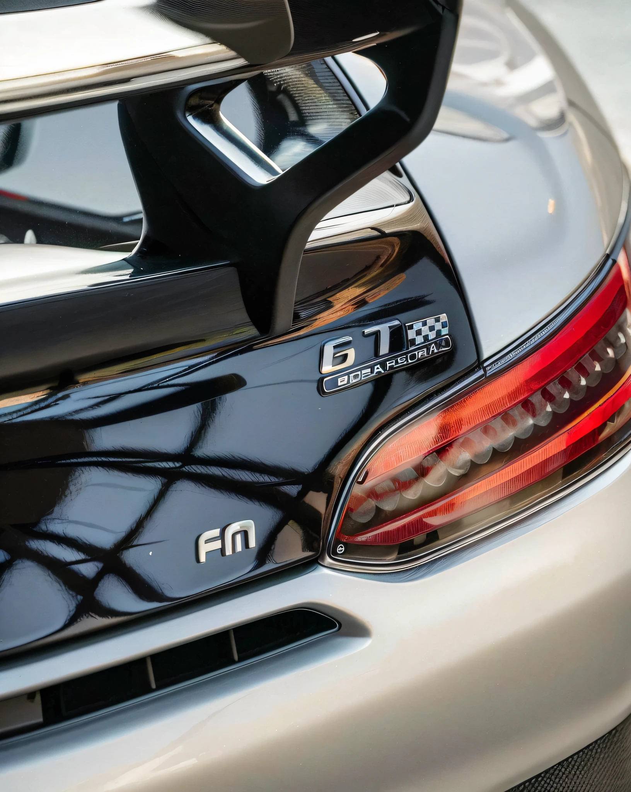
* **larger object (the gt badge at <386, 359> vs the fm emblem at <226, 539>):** The gt badge
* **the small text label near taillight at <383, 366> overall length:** 0.5 feet
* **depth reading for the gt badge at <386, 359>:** 3.9 feet
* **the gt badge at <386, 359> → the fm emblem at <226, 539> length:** 0.8 feet
